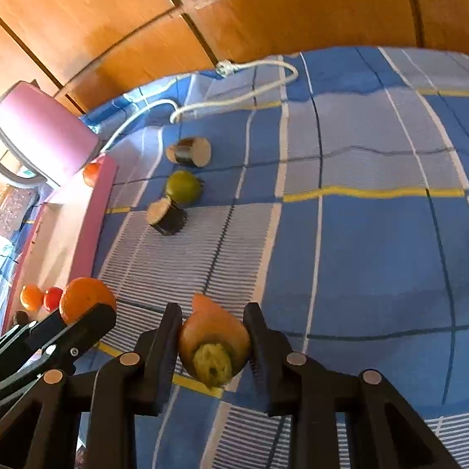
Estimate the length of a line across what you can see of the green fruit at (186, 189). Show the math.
Actual size ≈ 3.5 cm
Opposite edges: (169, 177), (198, 198)
Apparent size = √((198 - 169)² + (198 - 177)²) = 36 px
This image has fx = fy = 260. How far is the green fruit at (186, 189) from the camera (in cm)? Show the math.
Distance = focal length × actual size / apparent size = 260 × 3.5 / 36 = 25.3 cm
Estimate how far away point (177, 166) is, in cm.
30.0
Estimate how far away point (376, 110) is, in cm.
20.2
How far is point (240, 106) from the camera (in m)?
0.300
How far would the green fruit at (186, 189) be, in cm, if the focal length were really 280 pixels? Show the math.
Distance = focal length × actual size / apparent size = 280 × 3.5 / 36 = 27.2 cm
